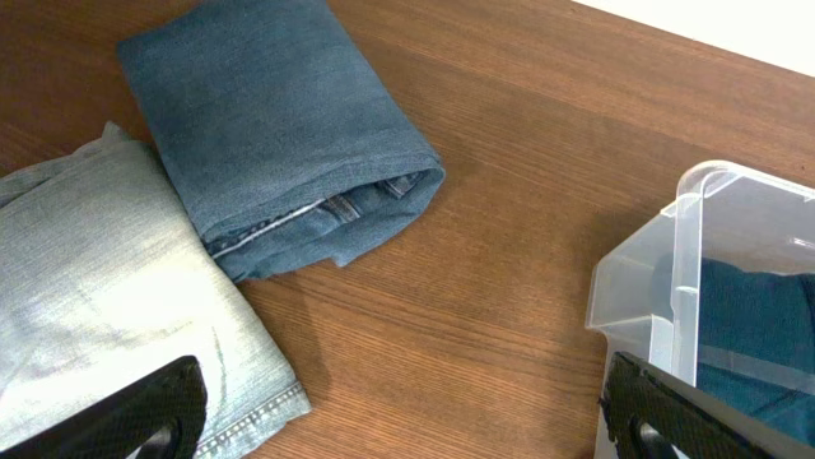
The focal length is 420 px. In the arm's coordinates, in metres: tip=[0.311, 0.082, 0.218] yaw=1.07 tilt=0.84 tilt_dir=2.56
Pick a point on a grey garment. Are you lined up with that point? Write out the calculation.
Grey garment: pixel (303, 166)
Going straight down, the gripper lands at: (379, 390)
Error right in the image ≈ -0.062 m
Error up in the image ≈ 0.149 m
Image right, in the arm's axes = (cos(yaw), sin(yaw)) = (cos(1.07), sin(1.07)) = (0.480, 0.877)
Image up, in the arm's axes = (-sin(yaw), cos(yaw)) = (-0.877, 0.480)
Move = error right × image right + error up × image up = -0.062 × (0.480, 0.877) + 0.149 × (-0.877, 0.480) = (-0.160, 0.017) m
Goal = tip + move = (0.311, 0.082) + (-0.160, 0.017) = (0.151, 0.099) m
Length of the move = √((-0.160)² + 0.017²) = 0.161 m
Lined up (within 0.02 m)? 0.161 ≥ 0.02, so no
